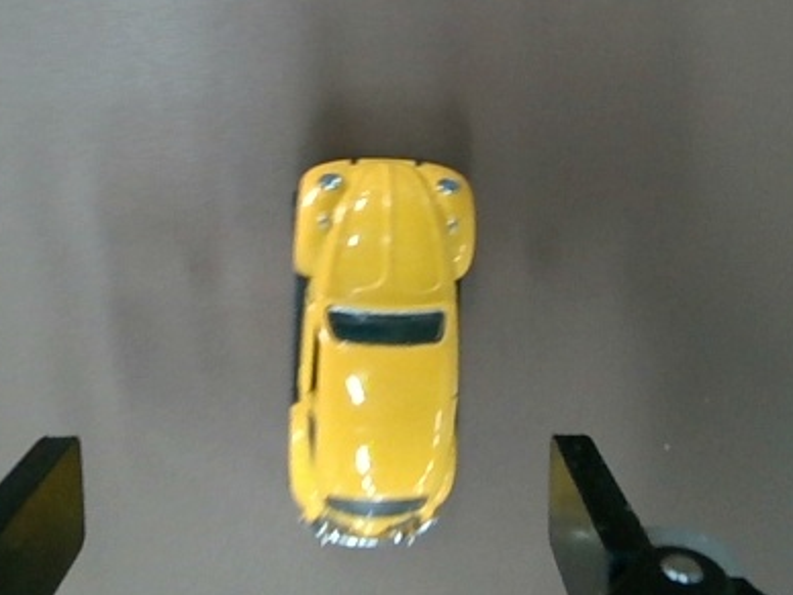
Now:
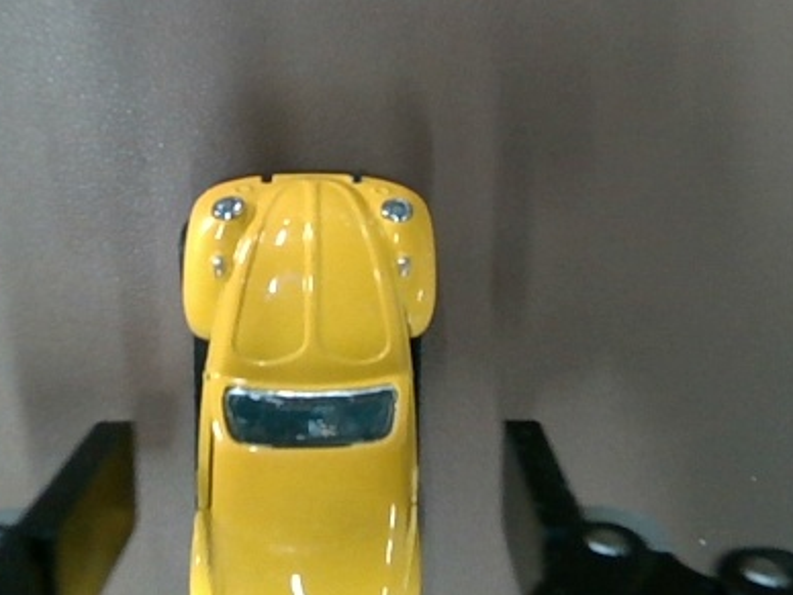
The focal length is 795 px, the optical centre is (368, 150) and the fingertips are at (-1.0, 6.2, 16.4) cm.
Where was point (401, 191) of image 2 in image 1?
[451, 172]
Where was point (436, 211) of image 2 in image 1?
[473, 180]
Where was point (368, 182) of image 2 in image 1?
[427, 166]
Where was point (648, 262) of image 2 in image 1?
[631, 223]
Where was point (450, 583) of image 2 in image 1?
[477, 460]
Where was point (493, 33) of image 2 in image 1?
[513, 36]
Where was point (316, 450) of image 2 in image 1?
[390, 349]
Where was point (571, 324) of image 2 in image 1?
[571, 269]
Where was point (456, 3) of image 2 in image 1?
[487, 17]
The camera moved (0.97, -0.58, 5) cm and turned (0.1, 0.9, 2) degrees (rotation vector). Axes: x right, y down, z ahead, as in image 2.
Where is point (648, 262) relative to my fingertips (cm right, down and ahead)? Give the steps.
In image 1: (631, 223)
Lens distortion: small
With the camera's turn undone = (631, 223) rotated by (-0.1, -0.9, -2) degrees = (620, 215)
Parallax in y = 215 - 262 = -47 px
Pixels from centre = 215 - 150 = 65 px
Depth = (focal length * move down - pixels from centre * move ahead) / parallax = (795 * (-0.58) - 65 * 5) / (-47) = (-461.1 - 325) / (-47) = -786.1 / (-47) = 16.7 cm
Right of the camera = (x - centre x) * depth / focal length = (648 - 368) * 16.7 / 795 = 5.9 cm
Down from the camera = (y - centre y) * depth / focal length = (262 - 150) * 16.7 / 795 = 2.4 cm
Offset = (right, down, depth) - fingertips = (5.9, 2.4, 16.7) - (-1.0, 6.2, 16.4) = (6.9, -3.8, 0.3) cm
Is that point where the fingertips would close? no
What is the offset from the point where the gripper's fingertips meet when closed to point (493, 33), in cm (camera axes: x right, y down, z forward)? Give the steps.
In image 1: (513, 36)
Lens distortion: small
With the camera's turn undone = (513, 36) rotated by (-0.1, -0.9, -2) degrees = (496, 33)
Parallax in x = 496 - 493 = 3 px, too small to triangulate
Depth by eye ≈ 16.0 cm
Right of the camera = (x - centre x) * depth / focal length = (493 - 368) * 16.0 / 795 = 2.5 cm
Down from the camera = (y - centre y) * depth / focal length = (33 - 150) * 16.0 / 795 = -2.4 cm
Offset = (right, down, depth) - fingertips = (2.5, -2.4, 16.0) - (-1.0, 6.2, 16.4) = (3.5, -8.6, -0.4) cm
Is that point where the fingertips would close? no
